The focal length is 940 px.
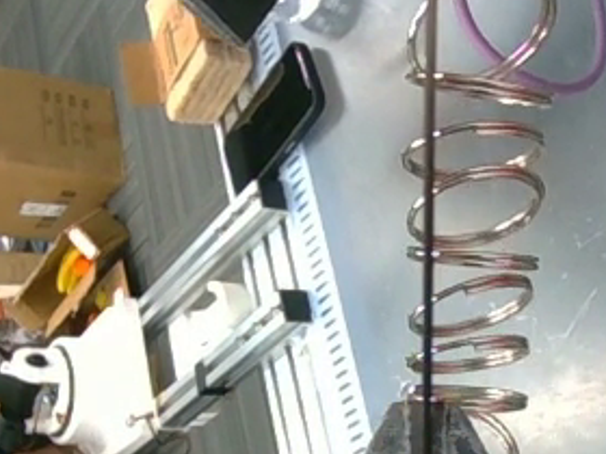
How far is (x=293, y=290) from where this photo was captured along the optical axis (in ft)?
2.590

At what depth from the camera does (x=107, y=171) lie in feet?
10.179

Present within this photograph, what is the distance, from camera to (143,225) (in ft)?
9.648

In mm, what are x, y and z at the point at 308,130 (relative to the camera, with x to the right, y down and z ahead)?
(8, -81, 819)

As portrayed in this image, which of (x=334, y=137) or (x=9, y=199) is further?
(x=9, y=199)

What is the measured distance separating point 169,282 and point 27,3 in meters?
3.396

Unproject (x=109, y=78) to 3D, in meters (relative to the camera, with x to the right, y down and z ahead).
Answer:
(-0.623, -0.482, 3.267)

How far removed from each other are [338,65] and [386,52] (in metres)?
0.061

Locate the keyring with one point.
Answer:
(438, 223)

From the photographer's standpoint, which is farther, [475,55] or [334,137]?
[334,137]

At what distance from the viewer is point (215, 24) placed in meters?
0.154

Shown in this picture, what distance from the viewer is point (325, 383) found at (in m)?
0.763

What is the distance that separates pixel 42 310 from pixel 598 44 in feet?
9.171

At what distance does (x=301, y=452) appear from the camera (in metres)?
0.780

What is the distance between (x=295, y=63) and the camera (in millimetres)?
827

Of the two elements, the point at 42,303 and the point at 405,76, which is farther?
the point at 42,303

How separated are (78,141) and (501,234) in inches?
104.68

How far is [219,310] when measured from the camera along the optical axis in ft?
2.975
